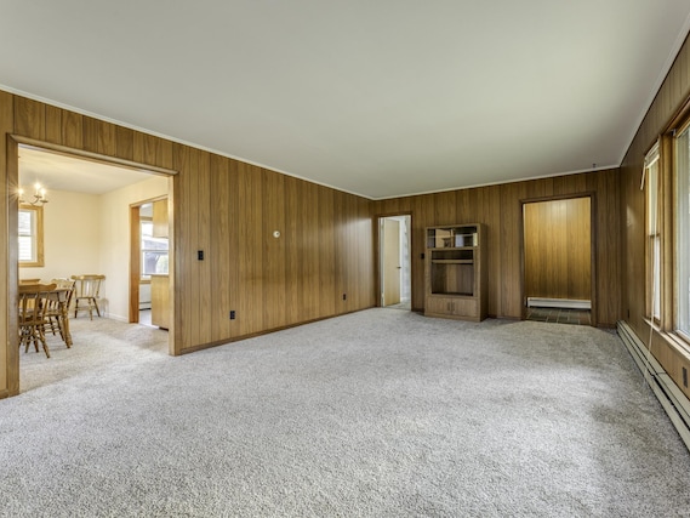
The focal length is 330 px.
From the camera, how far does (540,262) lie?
693 cm

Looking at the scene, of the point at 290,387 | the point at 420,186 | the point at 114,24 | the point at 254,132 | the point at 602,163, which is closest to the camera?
the point at 114,24

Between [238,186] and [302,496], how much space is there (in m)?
3.75

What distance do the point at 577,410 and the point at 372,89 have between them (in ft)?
9.06

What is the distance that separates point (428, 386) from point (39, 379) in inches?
136

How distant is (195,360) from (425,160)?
370 cm

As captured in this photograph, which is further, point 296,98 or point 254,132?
point 254,132

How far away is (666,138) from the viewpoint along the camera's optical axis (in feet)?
7.99

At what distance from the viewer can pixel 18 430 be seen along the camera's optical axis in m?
2.15

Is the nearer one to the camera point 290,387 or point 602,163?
point 290,387

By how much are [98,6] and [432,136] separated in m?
2.88

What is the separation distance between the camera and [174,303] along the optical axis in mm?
3699

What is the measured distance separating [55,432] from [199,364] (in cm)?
132

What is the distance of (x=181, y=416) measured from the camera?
2257 millimetres

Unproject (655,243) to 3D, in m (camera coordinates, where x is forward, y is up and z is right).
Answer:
(2.77, 0.14, 2.72)

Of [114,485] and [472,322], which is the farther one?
[472,322]

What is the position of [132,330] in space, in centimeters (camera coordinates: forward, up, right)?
(519, -110, -326)

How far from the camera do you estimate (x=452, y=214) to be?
19.8ft

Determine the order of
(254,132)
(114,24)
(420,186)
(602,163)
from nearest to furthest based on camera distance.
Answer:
1. (114,24)
2. (254,132)
3. (602,163)
4. (420,186)

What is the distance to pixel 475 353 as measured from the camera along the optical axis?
354 cm

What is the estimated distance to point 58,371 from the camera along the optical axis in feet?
10.7

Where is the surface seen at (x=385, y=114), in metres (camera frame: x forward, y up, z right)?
(3.05, 1.34, 0.38)

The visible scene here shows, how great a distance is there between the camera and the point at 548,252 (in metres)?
6.87
